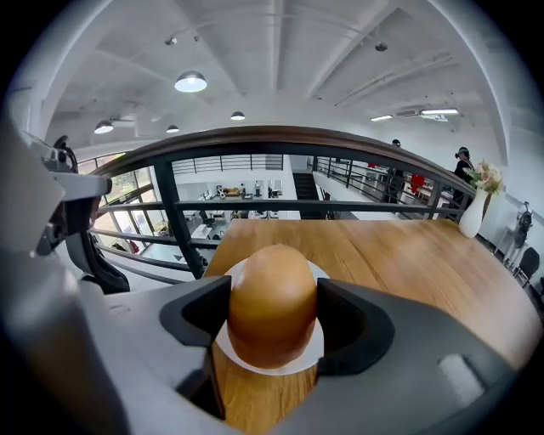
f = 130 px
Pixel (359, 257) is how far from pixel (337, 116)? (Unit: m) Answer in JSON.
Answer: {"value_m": 6.62}
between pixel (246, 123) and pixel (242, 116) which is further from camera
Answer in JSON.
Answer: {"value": "pixel (246, 123)"}
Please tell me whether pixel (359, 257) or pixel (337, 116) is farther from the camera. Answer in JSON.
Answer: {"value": "pixel (337, 116)"}
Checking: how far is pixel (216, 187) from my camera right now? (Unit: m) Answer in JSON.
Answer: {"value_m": 6.03}
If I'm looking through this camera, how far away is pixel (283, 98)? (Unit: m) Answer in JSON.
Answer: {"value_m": 4.16}
